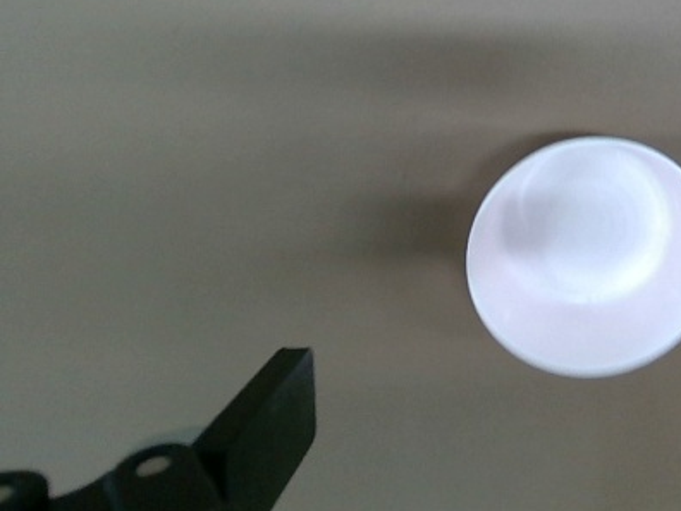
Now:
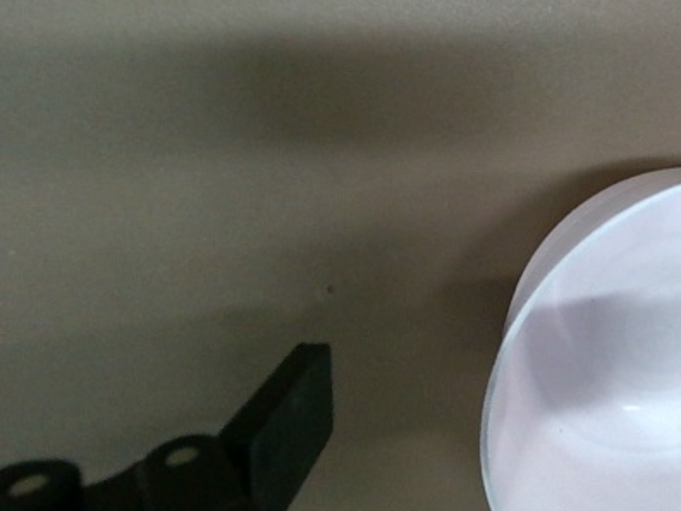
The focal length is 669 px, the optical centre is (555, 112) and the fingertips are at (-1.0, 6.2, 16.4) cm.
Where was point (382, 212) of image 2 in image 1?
[436, 137]
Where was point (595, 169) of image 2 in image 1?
[553, 130]
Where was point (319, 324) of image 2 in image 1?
[398, 193]
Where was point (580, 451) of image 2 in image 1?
[522, 284]
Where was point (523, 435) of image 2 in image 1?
[492, 263]
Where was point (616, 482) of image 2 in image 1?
[539, 305]
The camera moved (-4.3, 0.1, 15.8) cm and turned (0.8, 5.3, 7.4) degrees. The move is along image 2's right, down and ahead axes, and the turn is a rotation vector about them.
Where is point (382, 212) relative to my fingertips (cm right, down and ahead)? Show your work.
In image 1: (436, 137)
Lens distortion: small
Corrected for the turn = (436, 137) rotated by (-0.8, -5.3, -7.4) degrees = (376, 166)
Disparity in y = 166 − 212 = -46 px
Pixels from centre = 166 − 112 = 54 px
Depth = (focal length × move down − pixels from centre × move ahead) / disparity = (669 × 0.1 − 54 × 15.8) / (-46) = (66.9 − 853.2) / (-46) = -786.3 / (-46) = 17.1 cm
Right of the camera = (x − centre x) × depth / focal length = (382 − 555) × 17.1 / 669 = -4.4 cm
Down from the camera = (y − centre y) × depth / focal length = (212 − 112) × 17.1 / 669 = 2.6 cm
Offset = (right, down, depth) − fingertips = (-4.4, 2.6, 17.1) − (-1.0, 6.2, 16.4) = (-3.4, -3.6, 0.7) cm
Between the fingers? no
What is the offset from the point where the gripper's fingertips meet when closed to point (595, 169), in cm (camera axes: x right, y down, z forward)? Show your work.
In image 1: (553, 130)
Lens distortion: small
Corrected for the turn = (553, 130) rotated by (-0.8, -5.3, -7.4) degrees = (494, 144)
Disparity in x = 494 − 595 = -101 px
Pixels from centre = 494 − 555 = -61 px
Depth = (focal length × move right − pixels from centre × move ahead) / disparity = (669 × (-4.3) − (-61) × 15.8) / (-101) = (-2876.7 − (-963.8)) / (-101) = -1912.9 / (-101) = 18.9 cm
Right of the camera = (x − centre x) × depth / focal length = (595 − 555) × 18.9 / 669 = 1.1 cm
Down from the camera = (y − centre y) × depth / focal length = (169 − 112) × 18.9 / 669 = 1.6 cm
Offset = (right, down, depth) − fingertips = (1.1, 1.6, 18.9) − (-1.0, 6.2, 16.4) = (2.1, -4.6, 2.5) cm
Between the fingers? no
